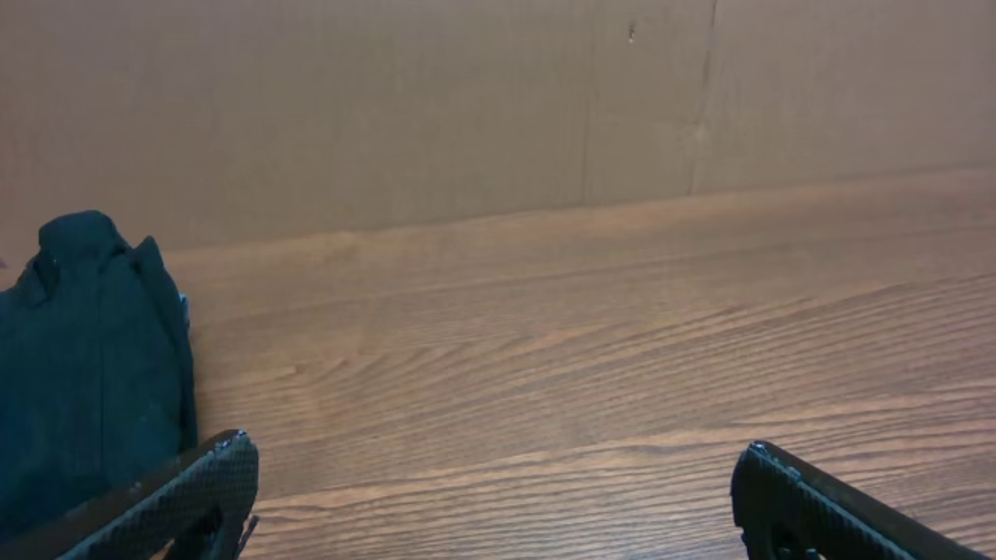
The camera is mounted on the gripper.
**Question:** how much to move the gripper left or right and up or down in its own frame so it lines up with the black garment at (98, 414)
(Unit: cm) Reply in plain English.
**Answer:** It's 20.0 centimetres to the left and 9.7 centimetres down in the gripper's frame.

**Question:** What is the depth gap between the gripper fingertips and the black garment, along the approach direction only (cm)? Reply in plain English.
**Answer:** I'd say 12.3 centimetres.

